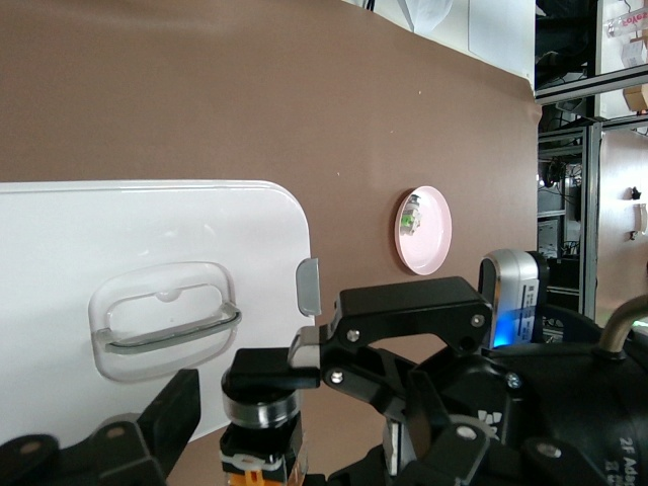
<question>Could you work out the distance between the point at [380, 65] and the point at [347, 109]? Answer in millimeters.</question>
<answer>approx. 123 mm</answer>
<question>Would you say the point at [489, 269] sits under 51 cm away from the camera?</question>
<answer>yes</answer>
